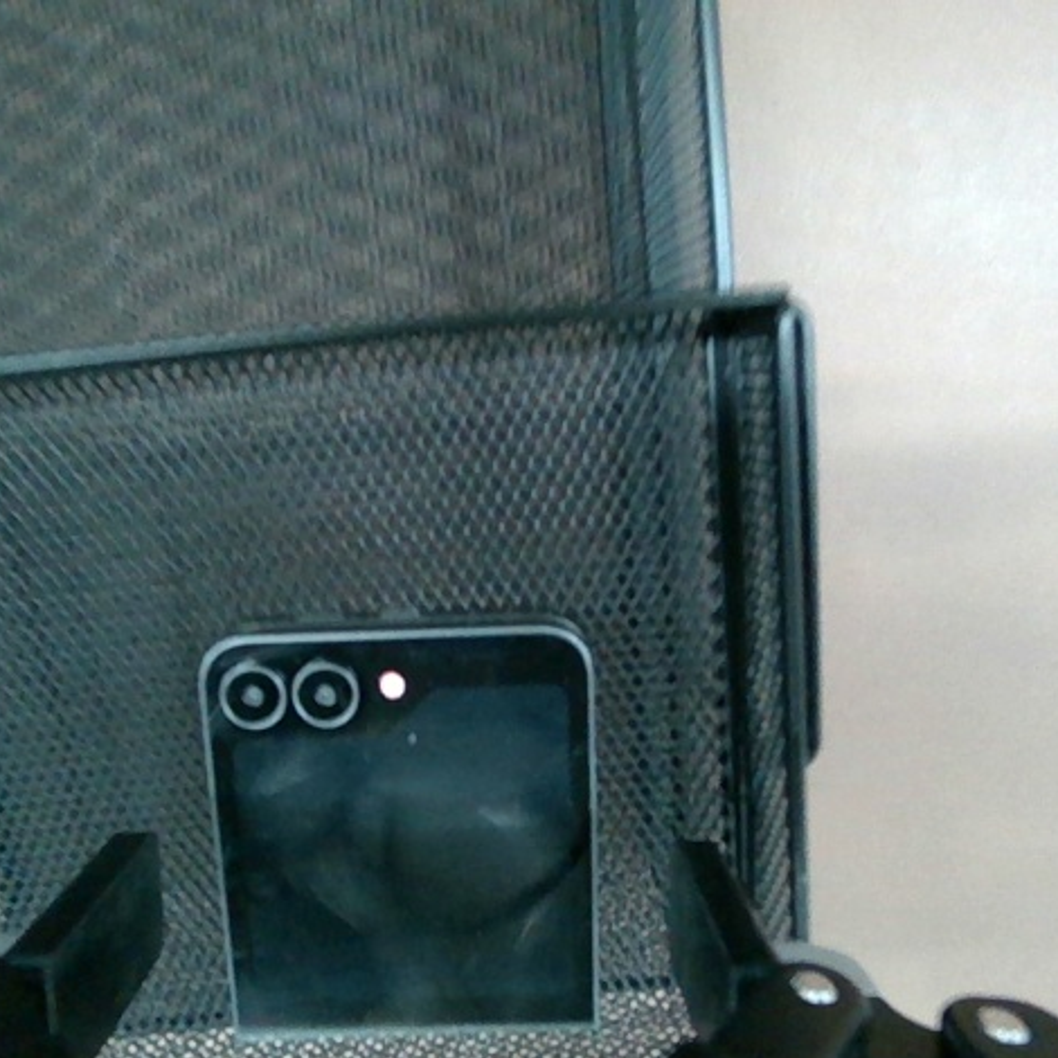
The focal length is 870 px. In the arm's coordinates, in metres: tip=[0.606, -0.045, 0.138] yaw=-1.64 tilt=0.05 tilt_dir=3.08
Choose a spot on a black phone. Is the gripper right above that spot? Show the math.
Black phone: at (401, 770)
Going straight down, the gripper lands at: (423, 860)
Error right in the image ~ -0.003 m
Error up in the image ~ 0.018 m
Image right, in the arm's axes = (cos(yaw), sin(yaw)) = (cos(-1.64), sin(-1.64)) = (-0.069, -0.998)
Image up, in the arm's axes = (-sin(yaw), cos(yaw)) = (0.998, -0.069)
Move = error right * image right + error up * image up = -0.003 * (-0.069, -0.998) + 0.018 * (0.998, -0.069) = (0.018, 0.002) m
New position = tip + move = (0.606, -0.045) + (0.018, 0.002) = (0.624, -0.043) m
Distance to move = sqrt(0.018**2 + 0.002**2) = 0.018 m
Lined up (within 0.02 m)? 0.018 < 0.02, so yes
